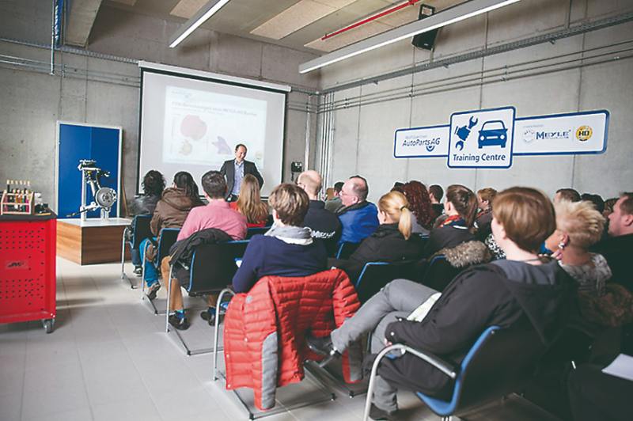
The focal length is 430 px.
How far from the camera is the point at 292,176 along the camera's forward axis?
9.46 meters

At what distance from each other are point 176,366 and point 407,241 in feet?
5.38

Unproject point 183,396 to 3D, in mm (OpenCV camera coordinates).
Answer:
(-725, 1016, 2379)

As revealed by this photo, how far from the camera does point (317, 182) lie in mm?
3732

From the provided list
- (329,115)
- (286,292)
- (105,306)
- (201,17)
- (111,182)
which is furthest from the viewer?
(329,115)

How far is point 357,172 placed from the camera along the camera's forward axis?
863 centimetres

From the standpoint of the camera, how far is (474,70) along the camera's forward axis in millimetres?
6496

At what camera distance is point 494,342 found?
55.4 inches

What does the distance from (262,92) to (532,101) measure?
16.5 ft

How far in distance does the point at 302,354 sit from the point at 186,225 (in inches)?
53.7

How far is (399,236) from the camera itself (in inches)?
97.0

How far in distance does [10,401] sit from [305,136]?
7971 millimetres

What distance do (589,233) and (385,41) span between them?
4874 millimetres

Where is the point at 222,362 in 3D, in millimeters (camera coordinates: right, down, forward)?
(-611, 993, 2834)

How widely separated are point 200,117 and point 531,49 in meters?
5.57

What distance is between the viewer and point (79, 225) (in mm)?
5461

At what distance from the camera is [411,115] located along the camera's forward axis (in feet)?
24.5

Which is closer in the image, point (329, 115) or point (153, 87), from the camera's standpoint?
point (153, 87)

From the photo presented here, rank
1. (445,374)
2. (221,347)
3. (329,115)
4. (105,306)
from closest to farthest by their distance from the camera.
(445,374), (221,347), (105,306), (329,115)

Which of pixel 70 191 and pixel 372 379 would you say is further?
pixel 70 191

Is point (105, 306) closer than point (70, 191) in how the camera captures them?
Yes

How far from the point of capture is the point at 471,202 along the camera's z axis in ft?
9.58

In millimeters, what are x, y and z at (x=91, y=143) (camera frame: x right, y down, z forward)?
(-3632, -1079, 7012)
